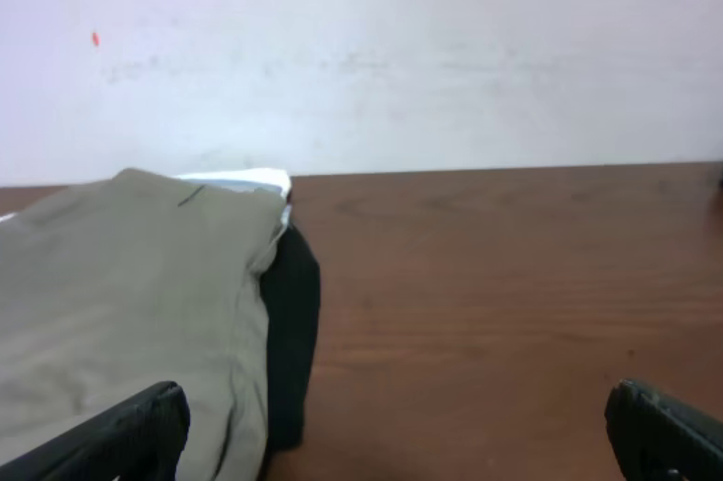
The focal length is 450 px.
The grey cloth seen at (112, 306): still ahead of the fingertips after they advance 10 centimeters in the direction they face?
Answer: yes
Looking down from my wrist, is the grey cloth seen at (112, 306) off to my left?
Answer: yes
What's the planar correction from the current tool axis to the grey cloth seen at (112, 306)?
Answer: left 21.0 centimeters, then down 10.9 centimeters
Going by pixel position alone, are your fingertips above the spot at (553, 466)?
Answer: yes
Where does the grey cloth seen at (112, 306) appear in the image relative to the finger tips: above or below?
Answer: above
